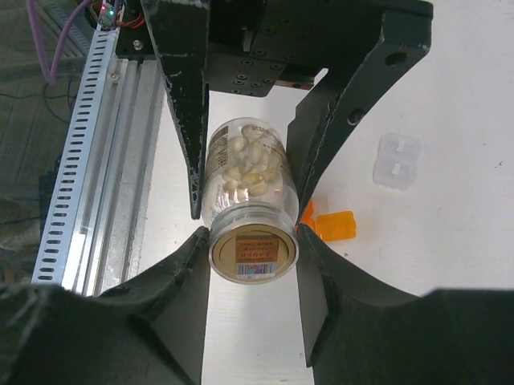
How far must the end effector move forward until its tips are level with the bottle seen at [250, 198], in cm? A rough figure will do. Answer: 1 centimeter
